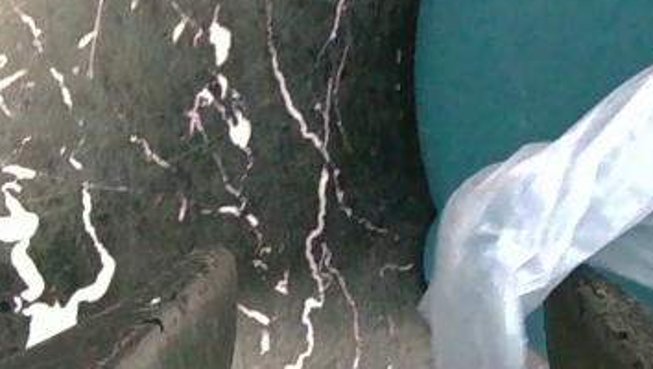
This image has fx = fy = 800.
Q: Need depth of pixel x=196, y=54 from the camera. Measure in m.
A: 0.19 m.
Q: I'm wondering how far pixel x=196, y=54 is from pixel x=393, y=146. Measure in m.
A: 0.07 m.
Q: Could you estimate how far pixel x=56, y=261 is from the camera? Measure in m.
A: 0.17 m.
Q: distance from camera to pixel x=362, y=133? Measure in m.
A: 0.22 m.
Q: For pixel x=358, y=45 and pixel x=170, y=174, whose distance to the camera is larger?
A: Pixel x=358, y=45.
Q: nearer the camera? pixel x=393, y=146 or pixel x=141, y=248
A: Pixel x=141, y=248.
